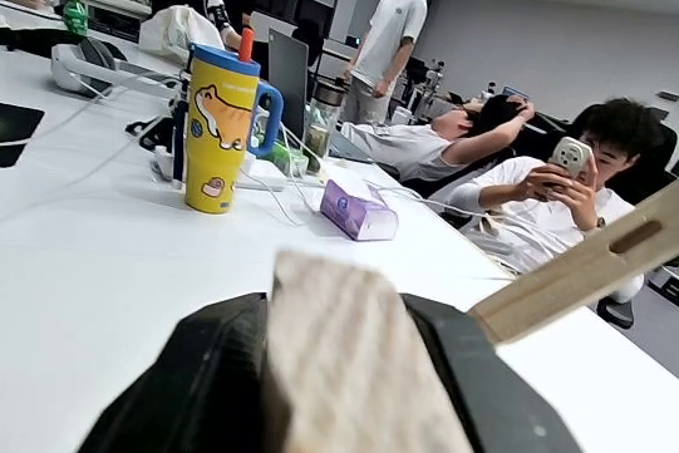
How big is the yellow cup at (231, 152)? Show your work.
True size ≈ 20.7 cm
Endpoints: (227, 211), (238, 60)
Apparent size = √((238 − 227)² + (211 − 60)²) = 151 px
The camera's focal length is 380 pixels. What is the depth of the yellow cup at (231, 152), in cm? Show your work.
Distance from the camera = focal length × true size / apparent size = 380 × 20.7 / 151 = 52.1 cm
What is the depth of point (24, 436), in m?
0.240
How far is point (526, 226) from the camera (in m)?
1.216
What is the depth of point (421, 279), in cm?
59.9
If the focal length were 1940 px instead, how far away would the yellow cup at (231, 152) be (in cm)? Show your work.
Distance from the camera = focal length × true size / apparent size = 1940 × 20.7 / 151 = 265.9 cm
